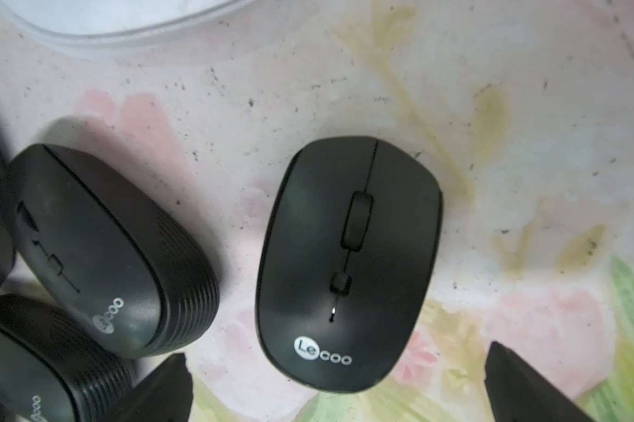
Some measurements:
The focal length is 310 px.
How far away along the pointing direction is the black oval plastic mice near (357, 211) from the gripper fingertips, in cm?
2.5
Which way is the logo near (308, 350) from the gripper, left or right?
left
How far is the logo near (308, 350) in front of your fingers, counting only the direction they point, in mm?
15
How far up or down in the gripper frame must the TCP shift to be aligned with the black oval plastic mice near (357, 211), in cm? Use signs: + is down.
-3.7
